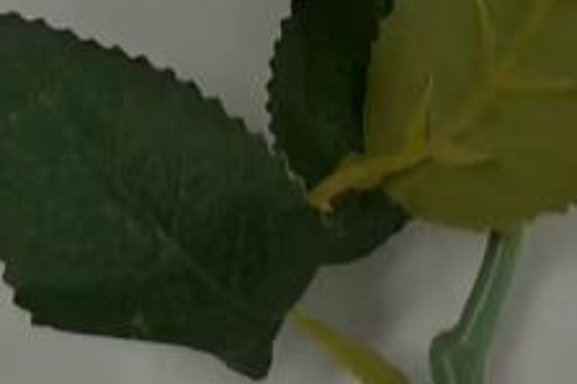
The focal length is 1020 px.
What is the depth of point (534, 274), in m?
0.151
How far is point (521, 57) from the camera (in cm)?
12.1
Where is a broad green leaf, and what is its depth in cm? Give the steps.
Location: (88, 186)
Opposite edges: (75, 330), (169, 73)
Size in pixels = sqrt((169 - 75)^2 + (330 - 73)^2) = 274 px
Actual size ≈ 3.0 cm
Depth = focal length * actual size / size in pixels = 1020 * 3.0 / 274 = 11.2 cm
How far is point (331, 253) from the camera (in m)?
0.125
